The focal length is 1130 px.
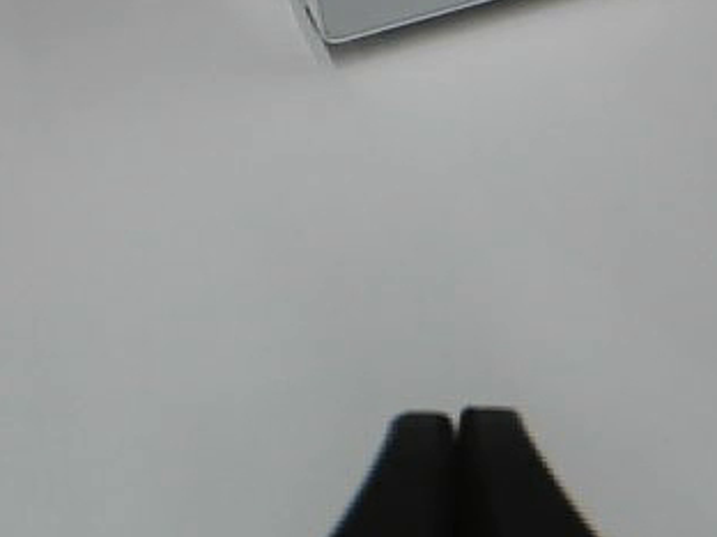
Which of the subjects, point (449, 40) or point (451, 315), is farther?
point (449, 40)

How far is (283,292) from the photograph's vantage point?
45.8cm

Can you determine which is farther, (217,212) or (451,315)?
(217,212)

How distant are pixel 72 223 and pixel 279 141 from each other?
95 millimetres

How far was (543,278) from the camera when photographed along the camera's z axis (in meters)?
0.442

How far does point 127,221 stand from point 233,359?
9.1 centimetres

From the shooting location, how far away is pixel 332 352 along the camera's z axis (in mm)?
436

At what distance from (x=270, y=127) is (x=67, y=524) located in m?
0.196

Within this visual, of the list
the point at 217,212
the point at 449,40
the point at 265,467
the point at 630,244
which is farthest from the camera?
the point at 449,40

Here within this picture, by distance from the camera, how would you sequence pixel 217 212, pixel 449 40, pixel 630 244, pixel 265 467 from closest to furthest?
pixel 265 467 < pixel 630 244 < pixel 217 212 < pixel 449 40

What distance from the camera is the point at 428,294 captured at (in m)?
0.446

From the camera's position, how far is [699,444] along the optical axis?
0.389 m

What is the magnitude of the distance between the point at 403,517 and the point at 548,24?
0.468 meters

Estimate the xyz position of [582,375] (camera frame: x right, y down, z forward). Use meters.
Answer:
(0.082, 0.039, 0.413)

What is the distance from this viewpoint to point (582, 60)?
0.514 metres

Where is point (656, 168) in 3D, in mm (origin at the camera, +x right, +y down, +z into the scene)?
(125, -42, 468)

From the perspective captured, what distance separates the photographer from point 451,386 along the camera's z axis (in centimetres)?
41.9

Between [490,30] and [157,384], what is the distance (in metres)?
0.231

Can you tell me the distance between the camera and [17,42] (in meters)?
0.581

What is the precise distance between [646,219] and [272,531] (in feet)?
0.624

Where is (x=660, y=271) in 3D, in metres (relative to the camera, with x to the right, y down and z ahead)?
(0.118, 0.002, 0.436)

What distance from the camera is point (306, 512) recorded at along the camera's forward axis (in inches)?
15.66
